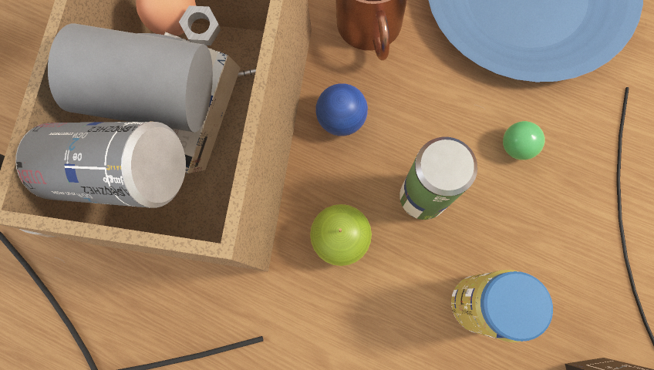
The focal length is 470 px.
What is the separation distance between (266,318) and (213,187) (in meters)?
0.159

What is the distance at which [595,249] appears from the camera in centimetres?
51.1

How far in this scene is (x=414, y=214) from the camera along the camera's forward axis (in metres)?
0.509

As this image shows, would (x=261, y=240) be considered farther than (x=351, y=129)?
No

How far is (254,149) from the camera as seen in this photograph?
37.7 centimetres

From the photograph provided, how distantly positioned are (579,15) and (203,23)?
18.18 inches

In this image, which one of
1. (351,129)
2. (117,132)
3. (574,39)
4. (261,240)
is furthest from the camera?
(574,39)

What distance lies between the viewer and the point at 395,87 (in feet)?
1.853

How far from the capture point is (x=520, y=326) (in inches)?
14.97

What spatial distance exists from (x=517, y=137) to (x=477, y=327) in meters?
0.207

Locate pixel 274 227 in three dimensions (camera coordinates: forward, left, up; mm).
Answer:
(517, 58, -46)

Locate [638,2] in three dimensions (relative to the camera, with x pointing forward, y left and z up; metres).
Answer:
(0.553, -0.365, 0.214)

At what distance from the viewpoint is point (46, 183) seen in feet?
1.214

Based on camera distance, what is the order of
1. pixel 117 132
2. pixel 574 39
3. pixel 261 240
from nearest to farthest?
pixel 117 132
pixel 261 240
pixel 574 39

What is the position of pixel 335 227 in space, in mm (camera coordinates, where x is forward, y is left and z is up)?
(469, -8, -43)

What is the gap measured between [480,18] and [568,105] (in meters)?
0.148

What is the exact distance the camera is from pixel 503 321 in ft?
1.252

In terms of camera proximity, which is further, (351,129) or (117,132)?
(351,129)

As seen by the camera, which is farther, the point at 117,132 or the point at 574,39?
the point at 574,39

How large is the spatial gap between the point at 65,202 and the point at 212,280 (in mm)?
167

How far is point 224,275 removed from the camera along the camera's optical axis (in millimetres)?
521

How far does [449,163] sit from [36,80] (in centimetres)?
35.6

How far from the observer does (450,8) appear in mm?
572
